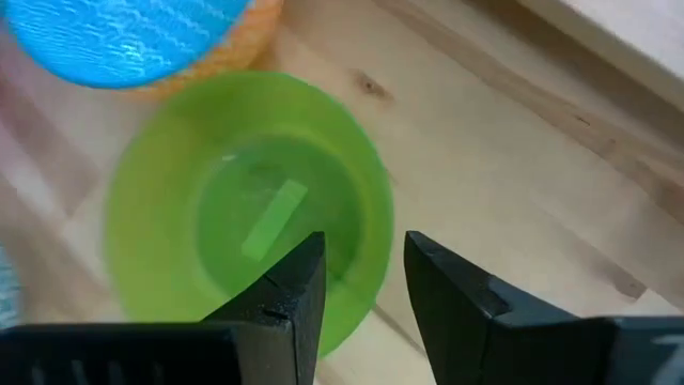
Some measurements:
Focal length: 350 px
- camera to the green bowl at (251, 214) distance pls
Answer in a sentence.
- Along the camera's viewing axis, the green bowl at (251, 214) is 18 cm out.
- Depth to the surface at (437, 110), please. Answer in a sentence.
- The z-distance from the camera to the surface at (437, 110) is 17 cm.
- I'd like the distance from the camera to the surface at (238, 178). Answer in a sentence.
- The depth of the surface at (238, 178) is 18 cm.
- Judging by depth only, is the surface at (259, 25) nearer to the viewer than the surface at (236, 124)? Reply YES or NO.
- YES
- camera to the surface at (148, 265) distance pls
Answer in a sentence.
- The camera sees the surface at (148, 265) at a depth of 17 cm.
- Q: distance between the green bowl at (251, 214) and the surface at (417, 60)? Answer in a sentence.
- Taking depth into account, the green bowl at (251, 214) and the surface at (417, 60) are 12 cm apart.
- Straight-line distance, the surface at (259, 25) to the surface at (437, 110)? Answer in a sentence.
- The real-world distance between the surface at (259, 25) and the surface at (437, 110) is approximately 9 cm.
